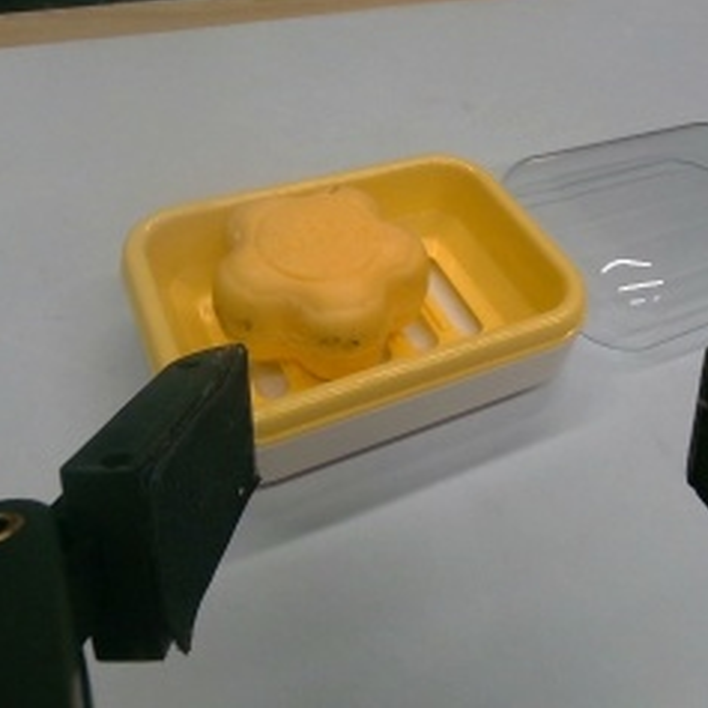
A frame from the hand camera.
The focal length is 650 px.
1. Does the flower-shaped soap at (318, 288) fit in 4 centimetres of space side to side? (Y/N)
N
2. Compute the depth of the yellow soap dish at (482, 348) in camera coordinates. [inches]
7.2 inches
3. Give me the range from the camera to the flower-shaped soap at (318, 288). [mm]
177 millimetres
